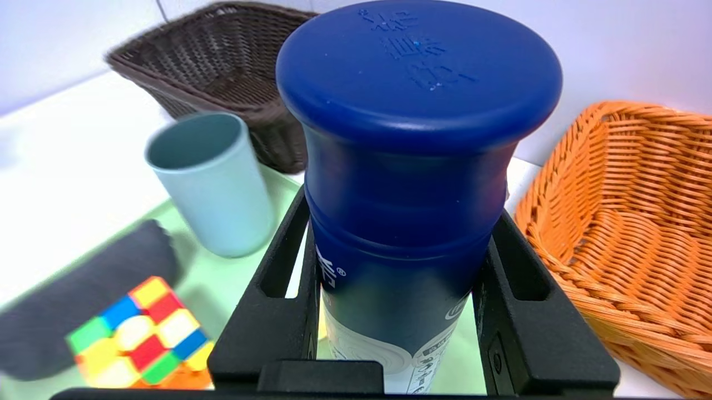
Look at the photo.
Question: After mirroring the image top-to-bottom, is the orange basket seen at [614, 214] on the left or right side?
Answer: Right

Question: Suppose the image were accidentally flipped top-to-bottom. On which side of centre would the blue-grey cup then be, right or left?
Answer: Left

